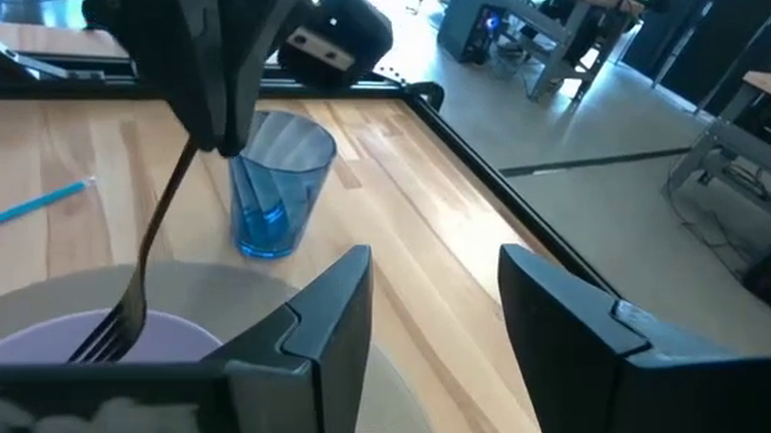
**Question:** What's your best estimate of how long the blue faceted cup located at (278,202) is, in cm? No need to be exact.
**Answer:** 13 cm

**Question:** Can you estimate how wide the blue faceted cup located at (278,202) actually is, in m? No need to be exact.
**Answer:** 0.07 m

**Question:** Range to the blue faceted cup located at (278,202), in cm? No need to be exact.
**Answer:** 37 cm

